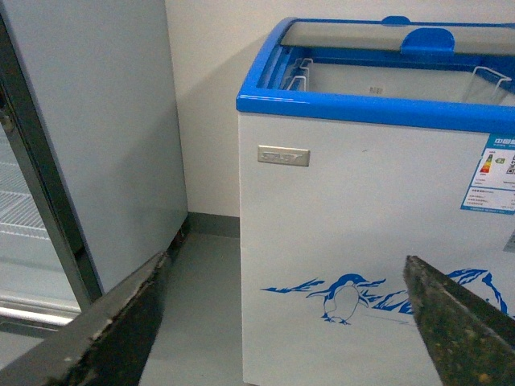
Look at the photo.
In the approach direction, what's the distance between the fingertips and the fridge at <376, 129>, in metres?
0.303 metres
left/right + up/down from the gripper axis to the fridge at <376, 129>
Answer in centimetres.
13.7 centimetres right / 5.4 centimetres down
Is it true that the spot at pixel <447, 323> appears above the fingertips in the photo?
no
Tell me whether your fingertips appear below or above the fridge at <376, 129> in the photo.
below
